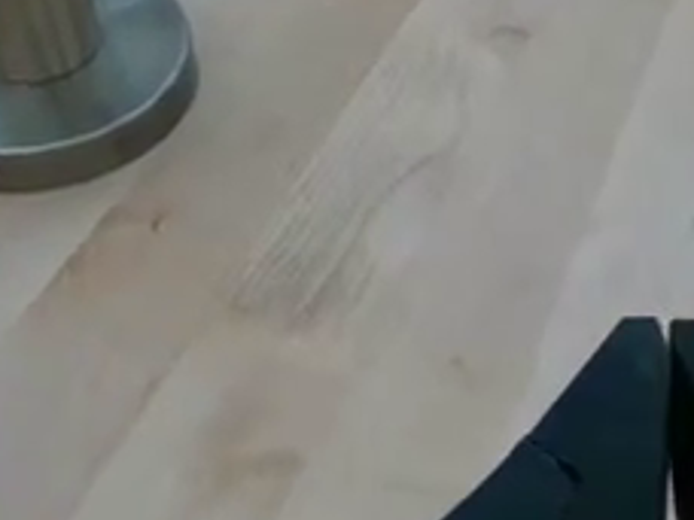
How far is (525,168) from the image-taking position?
330 millimetres

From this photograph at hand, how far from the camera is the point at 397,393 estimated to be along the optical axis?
282mm

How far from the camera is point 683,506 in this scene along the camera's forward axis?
0.091m

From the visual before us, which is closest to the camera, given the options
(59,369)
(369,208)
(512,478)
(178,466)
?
(512,478)

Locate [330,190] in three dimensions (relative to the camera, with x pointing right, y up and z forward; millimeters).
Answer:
(-4, 23, 329)

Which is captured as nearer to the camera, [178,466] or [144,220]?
[178,466]

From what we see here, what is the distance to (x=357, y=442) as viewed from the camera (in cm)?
27.4

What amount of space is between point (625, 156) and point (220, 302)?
0.464 ft

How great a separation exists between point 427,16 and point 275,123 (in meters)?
0.079

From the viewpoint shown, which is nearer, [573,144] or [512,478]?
[512,478]

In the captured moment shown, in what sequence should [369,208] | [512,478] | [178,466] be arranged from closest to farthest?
[512,478] → [178,466] → [369,208]

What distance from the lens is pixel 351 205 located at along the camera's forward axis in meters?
0.324

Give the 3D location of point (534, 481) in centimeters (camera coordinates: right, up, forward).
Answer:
(1.3, -1.5, 6.9)

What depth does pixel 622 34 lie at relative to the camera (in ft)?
1.214

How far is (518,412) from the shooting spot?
0.903 feet

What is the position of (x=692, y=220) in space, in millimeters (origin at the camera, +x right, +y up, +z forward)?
(113, 12, 312)

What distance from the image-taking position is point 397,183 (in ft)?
1.076

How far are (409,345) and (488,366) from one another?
0.94 inches

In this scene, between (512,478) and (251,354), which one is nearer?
(512,478)

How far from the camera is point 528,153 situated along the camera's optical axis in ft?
1.095

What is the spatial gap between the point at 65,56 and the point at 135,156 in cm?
3.8

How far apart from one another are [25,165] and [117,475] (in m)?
0.106

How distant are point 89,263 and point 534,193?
5.40 inches
